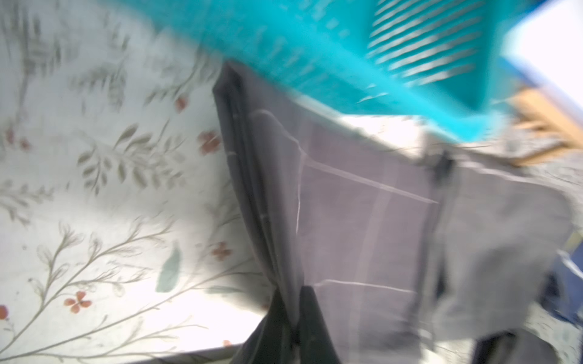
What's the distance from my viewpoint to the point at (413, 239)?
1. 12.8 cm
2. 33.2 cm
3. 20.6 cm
3
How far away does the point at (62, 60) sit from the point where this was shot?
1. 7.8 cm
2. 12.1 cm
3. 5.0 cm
2
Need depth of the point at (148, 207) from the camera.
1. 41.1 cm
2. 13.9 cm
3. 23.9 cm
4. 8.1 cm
2
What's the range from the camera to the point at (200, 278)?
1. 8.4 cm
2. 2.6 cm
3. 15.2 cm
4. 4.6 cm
3
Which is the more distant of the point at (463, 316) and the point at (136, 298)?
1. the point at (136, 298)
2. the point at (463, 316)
2
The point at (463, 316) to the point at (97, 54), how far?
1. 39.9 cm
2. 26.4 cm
1
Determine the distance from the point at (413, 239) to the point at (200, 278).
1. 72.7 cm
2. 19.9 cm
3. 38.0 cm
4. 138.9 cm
2
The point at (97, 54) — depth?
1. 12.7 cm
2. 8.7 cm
1
